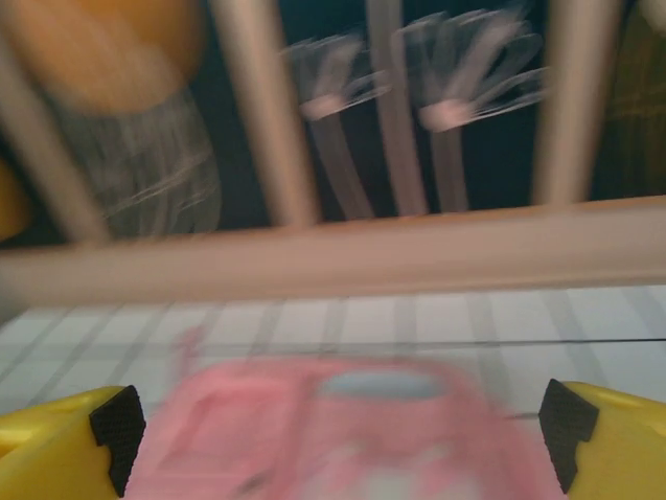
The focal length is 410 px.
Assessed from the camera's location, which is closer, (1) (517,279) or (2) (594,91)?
(2) (594,91)

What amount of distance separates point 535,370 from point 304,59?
0.447 m

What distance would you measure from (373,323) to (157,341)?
0.329 m

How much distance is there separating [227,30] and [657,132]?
0.512 metres

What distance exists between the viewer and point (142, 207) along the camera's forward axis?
630 millimetres

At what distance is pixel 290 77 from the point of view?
0.499 meters

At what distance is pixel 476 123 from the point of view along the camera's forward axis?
49.9 cm

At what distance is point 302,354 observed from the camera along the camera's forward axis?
0.549 meters

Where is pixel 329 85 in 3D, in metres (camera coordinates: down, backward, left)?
(-0.198, -0.498, 0.004)

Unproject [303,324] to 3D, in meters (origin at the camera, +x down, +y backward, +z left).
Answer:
(0.108, -0.596, 0.042)

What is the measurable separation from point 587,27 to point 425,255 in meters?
0.325

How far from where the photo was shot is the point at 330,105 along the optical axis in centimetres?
51.1

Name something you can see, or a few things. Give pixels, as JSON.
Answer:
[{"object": "bag", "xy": [343, 439]}]

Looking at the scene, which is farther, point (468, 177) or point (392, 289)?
point (392, 289)

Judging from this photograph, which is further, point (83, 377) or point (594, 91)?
point (83, 377)

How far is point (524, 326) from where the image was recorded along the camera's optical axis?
0.521 meters

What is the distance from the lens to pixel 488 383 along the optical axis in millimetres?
461

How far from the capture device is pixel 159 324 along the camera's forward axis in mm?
655
